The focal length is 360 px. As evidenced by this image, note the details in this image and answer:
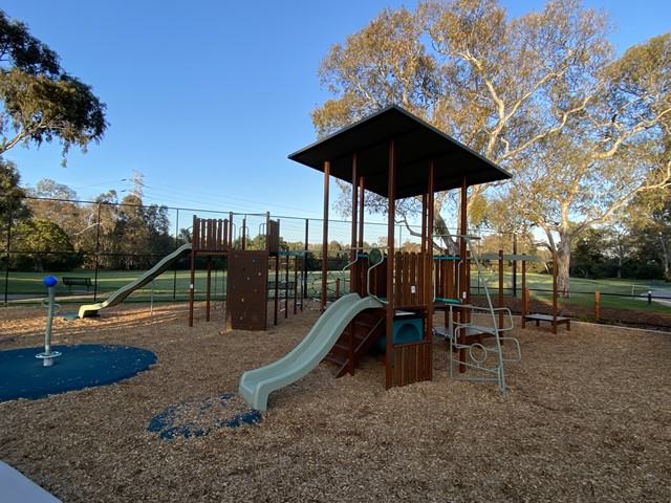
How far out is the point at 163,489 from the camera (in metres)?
2.51

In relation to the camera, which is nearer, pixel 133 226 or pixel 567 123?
pixel 567 123

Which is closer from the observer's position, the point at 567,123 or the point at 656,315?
the point at 656,315

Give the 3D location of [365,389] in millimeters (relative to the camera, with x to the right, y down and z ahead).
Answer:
(395, 1824, 4707)

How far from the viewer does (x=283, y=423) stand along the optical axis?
360 cm

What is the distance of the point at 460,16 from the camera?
549 inches

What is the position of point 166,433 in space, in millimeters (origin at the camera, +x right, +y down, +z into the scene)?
(-1591, 1709, 3342)

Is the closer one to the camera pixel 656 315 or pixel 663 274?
pixel 656 315

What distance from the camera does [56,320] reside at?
934 cm

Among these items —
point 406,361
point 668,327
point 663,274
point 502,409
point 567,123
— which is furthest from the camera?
point 663,274

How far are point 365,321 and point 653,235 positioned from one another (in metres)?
48.3

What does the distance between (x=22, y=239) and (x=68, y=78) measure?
23.0m

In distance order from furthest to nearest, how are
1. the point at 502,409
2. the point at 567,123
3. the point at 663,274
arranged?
the point at 663,274
the point at 567,123
the point at 502,409

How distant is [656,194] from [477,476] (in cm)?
1813

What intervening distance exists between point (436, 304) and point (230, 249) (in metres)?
5.47

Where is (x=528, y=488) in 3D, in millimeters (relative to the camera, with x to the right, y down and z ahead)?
(1412, 1734, 2598)

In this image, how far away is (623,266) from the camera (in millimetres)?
42875

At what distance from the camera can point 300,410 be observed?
3947 mm

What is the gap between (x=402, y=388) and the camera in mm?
4715

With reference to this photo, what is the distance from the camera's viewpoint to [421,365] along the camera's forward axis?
507 centimetres

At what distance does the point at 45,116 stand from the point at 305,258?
10390 mm

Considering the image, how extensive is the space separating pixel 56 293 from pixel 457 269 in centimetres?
1725

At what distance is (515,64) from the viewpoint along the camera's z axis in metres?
14.2
